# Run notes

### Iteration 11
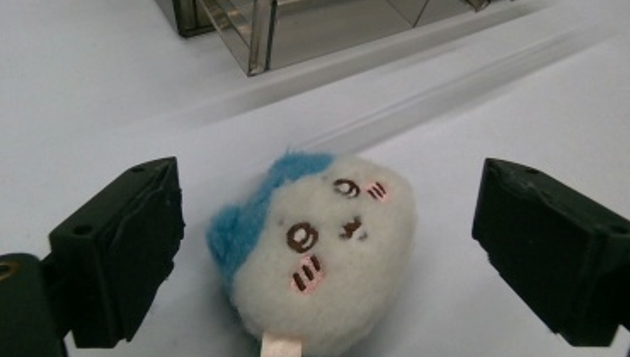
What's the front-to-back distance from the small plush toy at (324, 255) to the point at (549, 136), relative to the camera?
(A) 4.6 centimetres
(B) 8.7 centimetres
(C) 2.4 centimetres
(B)

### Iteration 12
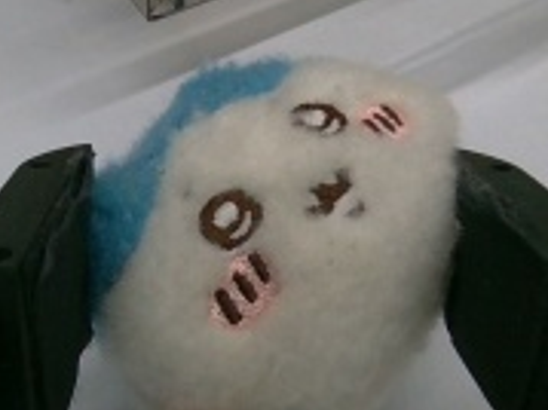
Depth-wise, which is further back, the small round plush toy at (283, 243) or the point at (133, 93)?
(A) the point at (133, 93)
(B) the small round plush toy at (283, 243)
(A)
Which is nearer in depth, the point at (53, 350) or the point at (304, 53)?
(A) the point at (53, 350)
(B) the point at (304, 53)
(A)
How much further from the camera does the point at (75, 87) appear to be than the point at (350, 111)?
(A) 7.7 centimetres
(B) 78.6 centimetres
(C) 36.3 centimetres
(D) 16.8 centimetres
(A)
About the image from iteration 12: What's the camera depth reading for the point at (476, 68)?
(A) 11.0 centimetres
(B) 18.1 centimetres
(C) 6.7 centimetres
(B)
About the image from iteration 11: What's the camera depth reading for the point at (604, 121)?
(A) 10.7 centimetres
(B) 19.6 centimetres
(B)
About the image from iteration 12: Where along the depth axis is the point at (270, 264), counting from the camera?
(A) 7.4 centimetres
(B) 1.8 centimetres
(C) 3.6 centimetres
(A)
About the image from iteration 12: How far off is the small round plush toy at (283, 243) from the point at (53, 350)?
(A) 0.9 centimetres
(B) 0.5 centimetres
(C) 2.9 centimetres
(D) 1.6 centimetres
(C)
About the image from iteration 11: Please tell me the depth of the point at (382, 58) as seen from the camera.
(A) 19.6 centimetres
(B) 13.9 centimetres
(A)
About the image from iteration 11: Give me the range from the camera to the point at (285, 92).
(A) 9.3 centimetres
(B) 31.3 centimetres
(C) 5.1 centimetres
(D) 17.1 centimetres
(D)
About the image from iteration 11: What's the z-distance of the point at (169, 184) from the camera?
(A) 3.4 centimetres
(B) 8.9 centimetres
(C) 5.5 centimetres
(B)
